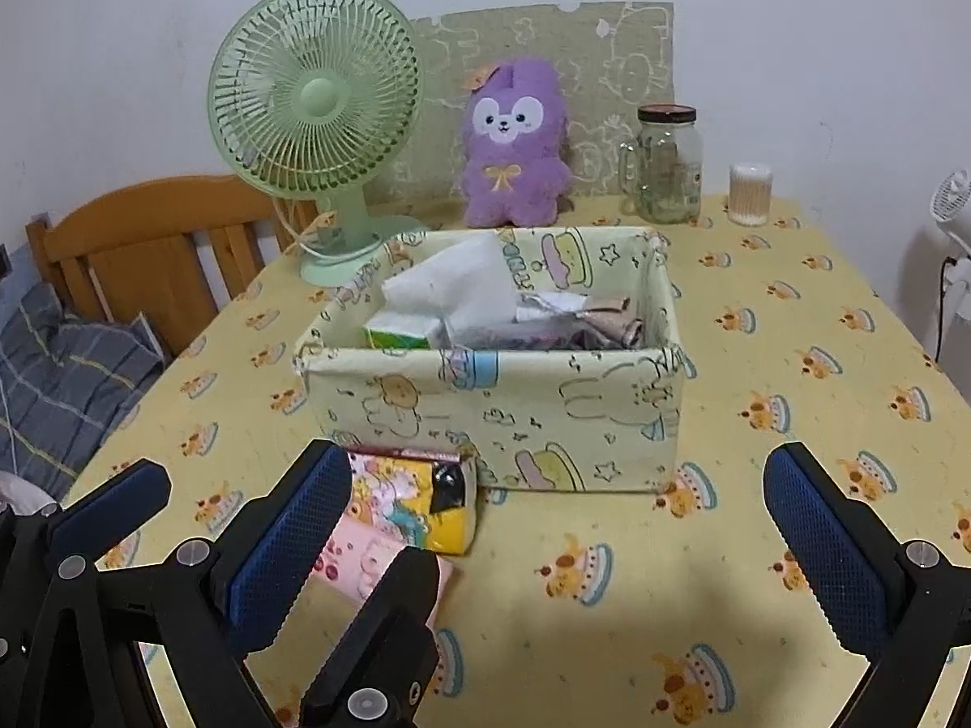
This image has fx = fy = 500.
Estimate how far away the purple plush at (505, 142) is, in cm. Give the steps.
Real size: about 12.2 cm
Edge pixels: (464, 143), (561, 142)
Size in the image = sqrt((561 - 464)^2 + (143 - 142)^2) = 97 px
Distance = focal length * real size / size in the image = 500 * 12.2 / 97 = 62.9 cm
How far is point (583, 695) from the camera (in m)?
0.165
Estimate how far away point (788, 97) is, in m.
0.621
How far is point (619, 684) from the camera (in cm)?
16.8
